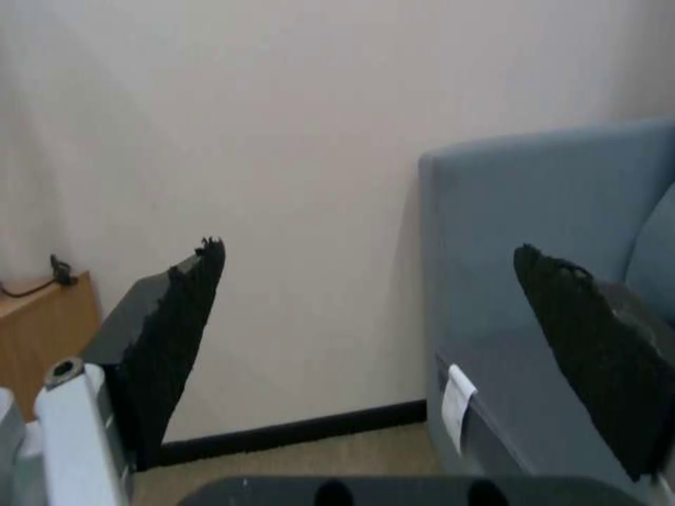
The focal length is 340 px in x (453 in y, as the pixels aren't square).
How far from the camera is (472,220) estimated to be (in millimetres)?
737

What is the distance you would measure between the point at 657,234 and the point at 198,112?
3.254ft

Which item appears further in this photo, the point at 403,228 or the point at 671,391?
the point at 403,228

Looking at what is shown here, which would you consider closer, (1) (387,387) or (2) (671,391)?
(2) (671,391)

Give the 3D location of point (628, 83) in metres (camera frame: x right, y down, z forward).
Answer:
(0.739, -0.329, 0.863)

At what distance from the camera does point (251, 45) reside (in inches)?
31.40

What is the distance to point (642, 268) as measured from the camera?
675mm

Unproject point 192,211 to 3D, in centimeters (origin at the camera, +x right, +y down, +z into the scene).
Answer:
(-36.4, -8.2, 85.0)

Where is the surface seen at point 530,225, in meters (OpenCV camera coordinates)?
(0.414, -0.047, 0.730)

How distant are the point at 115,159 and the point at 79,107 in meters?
0.113

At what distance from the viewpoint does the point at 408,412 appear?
98.2cm

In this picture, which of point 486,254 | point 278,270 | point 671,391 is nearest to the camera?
point 671,391

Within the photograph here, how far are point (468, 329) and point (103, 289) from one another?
893 mm

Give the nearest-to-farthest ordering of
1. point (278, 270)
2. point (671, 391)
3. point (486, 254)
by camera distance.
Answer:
point (671, 391), point (486, 254), point (278, 270)

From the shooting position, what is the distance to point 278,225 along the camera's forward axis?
2.859 ft

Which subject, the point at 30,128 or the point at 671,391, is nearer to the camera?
the point at 671,391

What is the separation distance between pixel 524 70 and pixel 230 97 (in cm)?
72.5

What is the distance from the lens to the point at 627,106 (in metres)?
0.873

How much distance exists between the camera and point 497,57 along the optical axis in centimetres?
83.5

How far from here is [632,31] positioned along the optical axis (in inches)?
33.14

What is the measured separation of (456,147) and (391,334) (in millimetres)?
407

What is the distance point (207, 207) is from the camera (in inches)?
33.52

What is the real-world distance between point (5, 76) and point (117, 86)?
0.240 m
